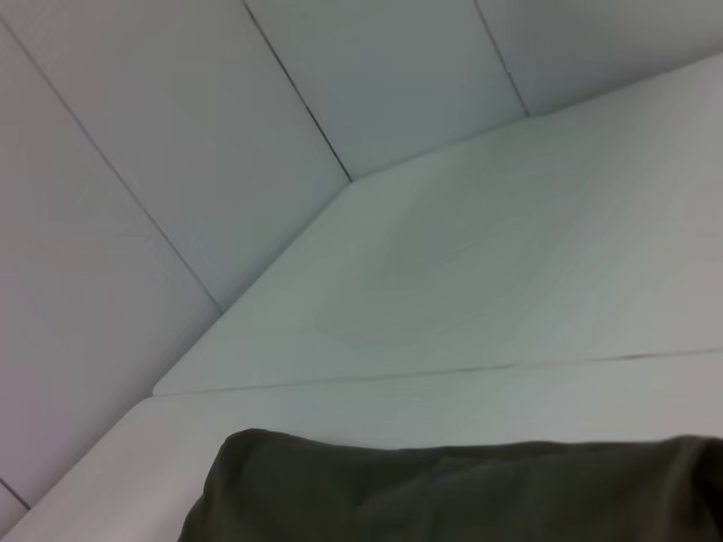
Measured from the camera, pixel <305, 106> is 130.2 centimetres away.
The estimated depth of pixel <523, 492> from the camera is 39.9 centimetres.
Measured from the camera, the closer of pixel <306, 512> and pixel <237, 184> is pixel <306, 512>.
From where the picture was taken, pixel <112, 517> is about 72.3 centimetres away.
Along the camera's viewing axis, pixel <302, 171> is 128.7 centimetres out.
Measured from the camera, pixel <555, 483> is 38.9 centimetres away.
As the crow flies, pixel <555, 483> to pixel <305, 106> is 103.6 centimetres.
